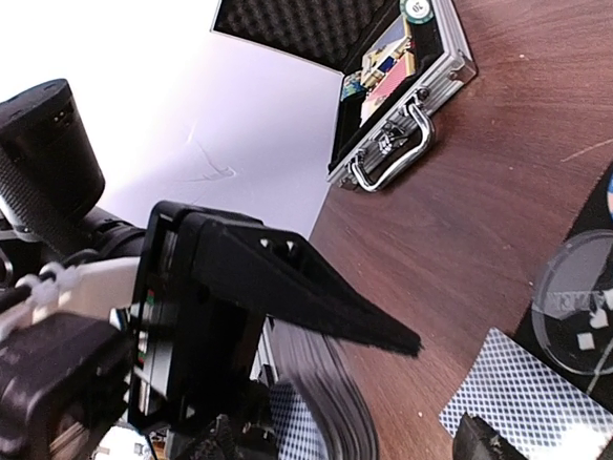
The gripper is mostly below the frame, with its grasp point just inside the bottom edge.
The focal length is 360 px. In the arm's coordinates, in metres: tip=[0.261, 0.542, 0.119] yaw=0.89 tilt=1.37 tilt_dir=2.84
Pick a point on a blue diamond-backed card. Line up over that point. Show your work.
Blue diamond-backed card: at (553, 424)
Where the gripper would land: (347, 440)
Error right in the image ≈ 0.011 m
Error up in the image ≈ 0.004 m
Image right, in the arm's axes = (cos(yaw), sin(yaw)) = (cos(0.89), sin(0.89)) = (0.629, 0.777)
Image up, in the arm's axes = (-sin(yaw), cos(yaw)) = (-0.777, 0.629)
Move = error right · image right + error up · image up = 0.011 · (0.629, 0.777) + 0.004 · (-0.777, 0.629) = (0.004, 0.011) m
New position = tip + move = (0.261, 0.542) + (0.004, 0.011) = (0.265, 0.553) m
Length of the move = √(0.004² + 0.011²) = 0.012 m
Lined up already (within 0.02 m)? 0.012 < 0.02, so yes
